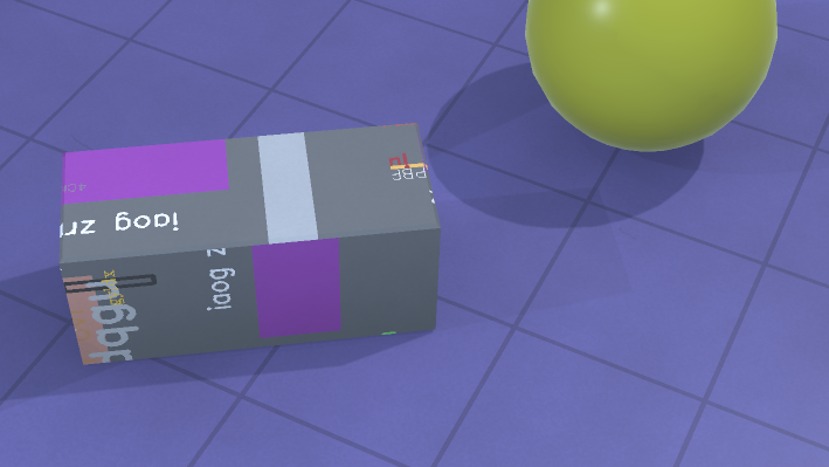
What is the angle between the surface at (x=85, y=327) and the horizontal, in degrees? 90
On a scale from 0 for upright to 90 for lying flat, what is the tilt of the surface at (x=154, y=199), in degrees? 90
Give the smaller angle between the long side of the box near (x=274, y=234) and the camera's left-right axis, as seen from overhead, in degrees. 8
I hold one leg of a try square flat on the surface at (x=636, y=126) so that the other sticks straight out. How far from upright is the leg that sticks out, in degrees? 77
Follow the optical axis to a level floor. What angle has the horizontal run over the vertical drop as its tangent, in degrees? 43
